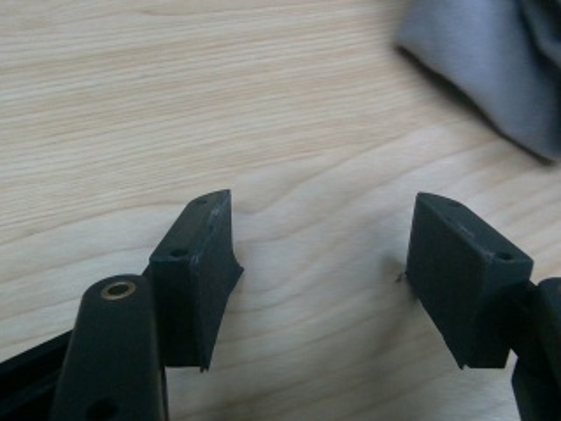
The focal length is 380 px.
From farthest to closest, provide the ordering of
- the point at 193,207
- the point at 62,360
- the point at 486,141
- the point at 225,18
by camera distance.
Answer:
1. the point at 225,18
2. the point at 486,141
3. the point at 193,207
4. the point at 62,360

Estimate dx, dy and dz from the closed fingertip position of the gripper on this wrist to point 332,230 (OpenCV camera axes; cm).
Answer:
(0.4, -0.1, 0.1)

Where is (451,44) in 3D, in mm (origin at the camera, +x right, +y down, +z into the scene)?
(58, -57, 128)

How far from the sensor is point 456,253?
0.073 m

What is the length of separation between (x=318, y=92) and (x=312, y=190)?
1.71 inches

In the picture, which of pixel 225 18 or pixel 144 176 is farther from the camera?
pixel 225 18

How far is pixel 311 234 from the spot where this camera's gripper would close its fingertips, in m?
0.003

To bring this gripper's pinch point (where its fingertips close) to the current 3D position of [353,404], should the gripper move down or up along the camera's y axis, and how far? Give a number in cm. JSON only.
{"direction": "down", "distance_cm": 3.9}

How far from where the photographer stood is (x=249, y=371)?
0.096m

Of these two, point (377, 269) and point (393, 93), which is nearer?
point (377, 269)

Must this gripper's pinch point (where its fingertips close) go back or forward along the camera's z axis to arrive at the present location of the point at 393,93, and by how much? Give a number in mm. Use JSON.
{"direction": "forward", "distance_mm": 28}

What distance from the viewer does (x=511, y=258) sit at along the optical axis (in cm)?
6.4

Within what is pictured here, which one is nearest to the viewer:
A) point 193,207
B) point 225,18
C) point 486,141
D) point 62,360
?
point 62,360

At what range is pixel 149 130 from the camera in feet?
0.439

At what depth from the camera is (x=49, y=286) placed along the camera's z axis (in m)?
0.107

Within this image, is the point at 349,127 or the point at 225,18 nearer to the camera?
the point at 349,127

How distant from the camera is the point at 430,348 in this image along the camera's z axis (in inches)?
3.84

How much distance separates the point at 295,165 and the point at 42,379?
8.8 centimetres

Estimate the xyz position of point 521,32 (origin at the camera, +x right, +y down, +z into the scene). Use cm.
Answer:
(7.9, -5.9, 12.3)

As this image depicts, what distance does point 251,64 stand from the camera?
150mm

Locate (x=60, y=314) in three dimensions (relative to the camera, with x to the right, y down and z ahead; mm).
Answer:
(-59, 28, 103)

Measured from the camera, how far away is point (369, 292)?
0.345 ft

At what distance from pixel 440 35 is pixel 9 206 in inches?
5.99

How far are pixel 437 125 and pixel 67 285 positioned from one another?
0.424 feet

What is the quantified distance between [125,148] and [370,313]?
95mm

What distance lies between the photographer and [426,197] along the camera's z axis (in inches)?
3.46
